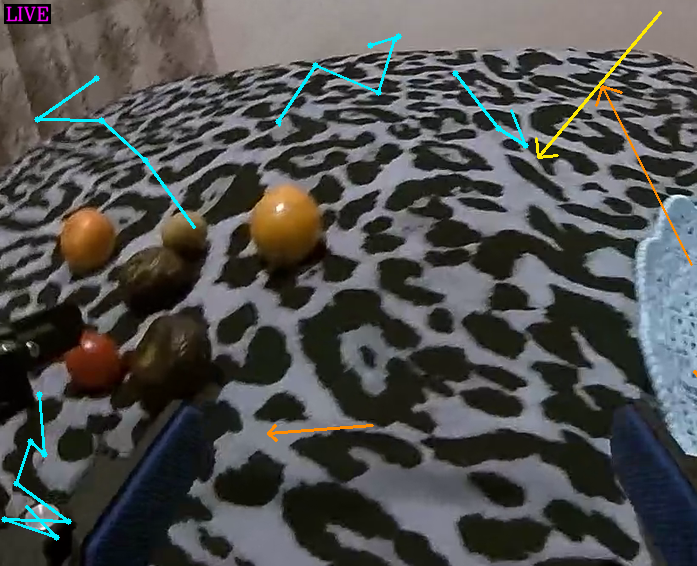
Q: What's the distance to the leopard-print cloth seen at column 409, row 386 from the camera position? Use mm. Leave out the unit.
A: 203
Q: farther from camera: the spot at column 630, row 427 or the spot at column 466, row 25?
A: spot at column 466, row 25
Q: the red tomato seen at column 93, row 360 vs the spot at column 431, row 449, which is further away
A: red tomato seen at column 93, row 360
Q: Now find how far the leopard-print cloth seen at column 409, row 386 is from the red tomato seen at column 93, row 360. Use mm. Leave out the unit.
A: 144
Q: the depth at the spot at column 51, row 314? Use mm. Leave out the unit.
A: 181
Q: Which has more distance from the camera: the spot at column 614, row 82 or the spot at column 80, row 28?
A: spot at column 80, row 28
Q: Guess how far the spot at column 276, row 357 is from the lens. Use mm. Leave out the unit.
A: 229
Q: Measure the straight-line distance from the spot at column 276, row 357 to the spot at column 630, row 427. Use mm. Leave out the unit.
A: 161
